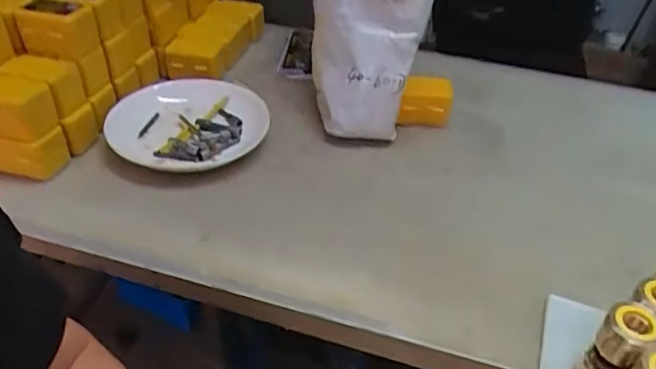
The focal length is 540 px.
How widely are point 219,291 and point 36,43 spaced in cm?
37.0

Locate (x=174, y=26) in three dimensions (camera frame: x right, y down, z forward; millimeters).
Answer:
(-221, -227, 782)

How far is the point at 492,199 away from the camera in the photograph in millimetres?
708

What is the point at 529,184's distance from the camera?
0.693 m

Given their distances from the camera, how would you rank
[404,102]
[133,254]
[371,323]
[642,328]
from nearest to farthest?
[642,328] < [371,323] < [133,254] < [404,102]

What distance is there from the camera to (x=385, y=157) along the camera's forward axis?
27.93 inches

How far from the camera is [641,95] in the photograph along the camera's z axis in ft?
2.825

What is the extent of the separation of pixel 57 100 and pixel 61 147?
5.5 cm

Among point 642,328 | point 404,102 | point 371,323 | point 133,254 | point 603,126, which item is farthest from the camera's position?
point 603,126

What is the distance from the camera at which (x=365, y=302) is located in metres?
0.519

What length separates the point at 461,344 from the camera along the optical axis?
1.628 ft

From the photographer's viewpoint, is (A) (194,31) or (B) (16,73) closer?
(B) (16,73)

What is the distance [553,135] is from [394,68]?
330 millimetres

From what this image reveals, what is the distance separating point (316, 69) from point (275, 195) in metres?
0.185

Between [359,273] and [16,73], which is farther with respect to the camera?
[16,73]

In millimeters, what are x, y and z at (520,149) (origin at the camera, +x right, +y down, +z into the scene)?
(313, -56, 881)

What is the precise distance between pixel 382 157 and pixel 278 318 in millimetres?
270

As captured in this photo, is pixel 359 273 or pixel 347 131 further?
pixel 347 131

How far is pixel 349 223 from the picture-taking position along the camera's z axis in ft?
2.155

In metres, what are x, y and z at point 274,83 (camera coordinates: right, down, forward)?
(-0.079, -0.150, 0.808)

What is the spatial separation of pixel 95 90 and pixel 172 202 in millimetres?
192

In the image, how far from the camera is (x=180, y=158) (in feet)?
2.156

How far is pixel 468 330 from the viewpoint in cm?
50.7
